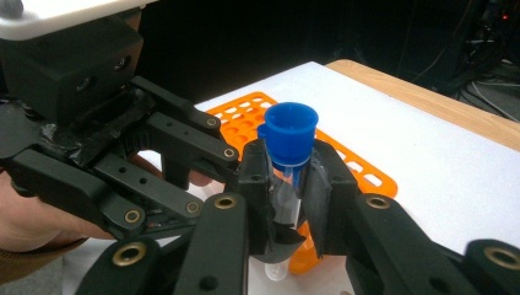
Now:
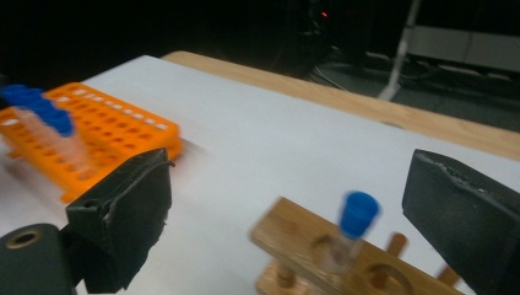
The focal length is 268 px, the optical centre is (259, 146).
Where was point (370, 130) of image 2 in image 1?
out of view
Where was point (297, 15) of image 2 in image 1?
[472, 19]
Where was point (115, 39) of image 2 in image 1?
[263, 33]
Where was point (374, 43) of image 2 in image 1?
out of view
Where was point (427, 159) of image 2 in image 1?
on the gripper
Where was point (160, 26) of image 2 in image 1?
[305, 21]
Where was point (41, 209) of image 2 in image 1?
hidden
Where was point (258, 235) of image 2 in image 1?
out of view
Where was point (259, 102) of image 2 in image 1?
[476, 155]
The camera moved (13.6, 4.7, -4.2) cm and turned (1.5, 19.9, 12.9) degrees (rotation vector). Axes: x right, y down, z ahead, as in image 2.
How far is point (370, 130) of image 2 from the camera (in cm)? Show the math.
In image 1: out of view, so can't triangulate
Depth by eye ≈ 36.2 cm
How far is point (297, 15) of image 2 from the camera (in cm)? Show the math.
In image 1: (472, 19)
Lens distortion: small
With the camera's turn undone = (472, 19) rotated by (-1.5, -19.9, -12.9) degrees = (323, 20)
Parallax in x = 323 − 297 = 26 px
Pixels from centre = 323 − 259 = 64 px
Depth = (focal length × move right − pixels from centre × move ahead) / parallax = (268 × 13.6 − 64 × (-4.2)) / 26 = (3644.8 − (-268.8)) / 26 = 3913.6 / 26 = 150.5 cm
